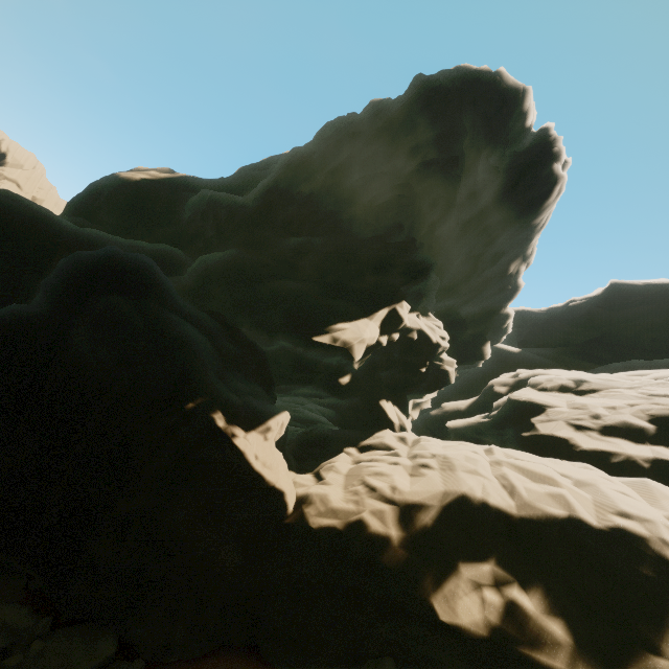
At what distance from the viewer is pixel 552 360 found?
1528 inches

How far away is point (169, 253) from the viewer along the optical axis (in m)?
18.4

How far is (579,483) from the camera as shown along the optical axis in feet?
34.2

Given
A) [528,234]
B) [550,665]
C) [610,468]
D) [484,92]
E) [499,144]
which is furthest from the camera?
[528,234]

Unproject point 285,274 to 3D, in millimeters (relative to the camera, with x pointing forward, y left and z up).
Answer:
(15805, 2297, 2840)

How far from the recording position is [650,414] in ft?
48.4

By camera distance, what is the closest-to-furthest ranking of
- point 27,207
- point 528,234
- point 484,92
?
point 27,207
point 484,92
point 528,234

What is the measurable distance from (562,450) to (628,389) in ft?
25.7

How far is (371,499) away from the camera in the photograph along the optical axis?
948 cm

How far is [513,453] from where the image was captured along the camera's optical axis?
11883 millimetres

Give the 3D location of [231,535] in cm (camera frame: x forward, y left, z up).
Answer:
(903, 278, -543)

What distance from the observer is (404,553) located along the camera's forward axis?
835 centimetres

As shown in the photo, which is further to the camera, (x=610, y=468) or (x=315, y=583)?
(x=610, y=468)

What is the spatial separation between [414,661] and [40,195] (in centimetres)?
8895

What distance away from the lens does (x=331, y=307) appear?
13148 mm

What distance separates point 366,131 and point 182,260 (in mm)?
13455

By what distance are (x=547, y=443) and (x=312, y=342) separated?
1117 cm

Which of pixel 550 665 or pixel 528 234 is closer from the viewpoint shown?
pixel 550 665

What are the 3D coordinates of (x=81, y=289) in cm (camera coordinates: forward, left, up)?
(844, 639, 115)

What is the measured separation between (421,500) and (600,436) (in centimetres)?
964

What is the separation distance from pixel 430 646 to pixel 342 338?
8.41 metres

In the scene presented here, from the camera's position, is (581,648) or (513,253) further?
(513,253)

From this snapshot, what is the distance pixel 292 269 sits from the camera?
1603cm
